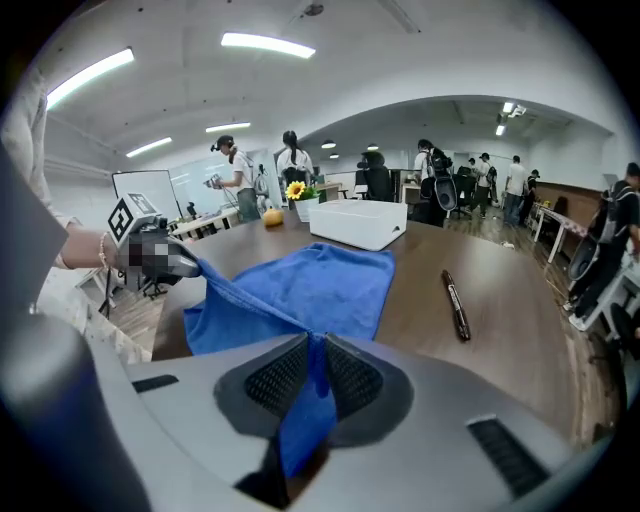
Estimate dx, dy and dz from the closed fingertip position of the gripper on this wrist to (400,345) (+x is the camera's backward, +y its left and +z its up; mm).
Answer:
(-44, -101, -46)

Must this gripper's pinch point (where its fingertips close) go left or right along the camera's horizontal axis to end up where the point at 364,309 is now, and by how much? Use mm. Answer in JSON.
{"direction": "right", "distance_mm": 70}

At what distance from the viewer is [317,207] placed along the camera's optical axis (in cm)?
47.7

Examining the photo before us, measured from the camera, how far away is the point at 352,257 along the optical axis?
321mm

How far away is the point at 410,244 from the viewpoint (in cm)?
36.4

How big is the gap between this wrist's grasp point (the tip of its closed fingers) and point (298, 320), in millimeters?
101

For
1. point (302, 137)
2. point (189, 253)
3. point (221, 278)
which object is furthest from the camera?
point (302, 137)

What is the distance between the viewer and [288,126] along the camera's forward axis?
3.383 metres

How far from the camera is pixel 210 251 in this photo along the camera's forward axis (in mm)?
502

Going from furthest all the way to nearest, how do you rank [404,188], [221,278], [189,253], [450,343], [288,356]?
[404,188] > [189,253] > [221,278] > [450,343] > [288,356]

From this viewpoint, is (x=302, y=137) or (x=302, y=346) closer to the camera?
(x=302, y=346)

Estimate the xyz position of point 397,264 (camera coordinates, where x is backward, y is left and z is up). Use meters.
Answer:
(-0.295, -0.163, -0.009)

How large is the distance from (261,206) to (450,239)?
1844 mm

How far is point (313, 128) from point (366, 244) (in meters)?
4.008

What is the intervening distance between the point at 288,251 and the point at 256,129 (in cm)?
563.4

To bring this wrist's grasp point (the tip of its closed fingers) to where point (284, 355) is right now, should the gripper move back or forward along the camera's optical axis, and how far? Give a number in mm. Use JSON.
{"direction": "back", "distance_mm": 28}

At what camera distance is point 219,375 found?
45 mm

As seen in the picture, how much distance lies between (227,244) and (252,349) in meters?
0.586

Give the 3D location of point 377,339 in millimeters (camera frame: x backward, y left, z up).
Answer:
(-163, -70, -95)

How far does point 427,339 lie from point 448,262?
0.710 feet

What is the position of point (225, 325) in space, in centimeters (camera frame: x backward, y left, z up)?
(-18.2, 13.2, -9.1)

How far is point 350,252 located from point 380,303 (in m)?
0.148

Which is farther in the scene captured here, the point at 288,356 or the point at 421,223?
the point at 421,223

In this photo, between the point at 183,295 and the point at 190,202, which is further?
the point at 190,202

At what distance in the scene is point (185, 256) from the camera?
230mm

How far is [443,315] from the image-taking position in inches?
6.70

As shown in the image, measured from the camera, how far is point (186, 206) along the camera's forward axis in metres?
3.578
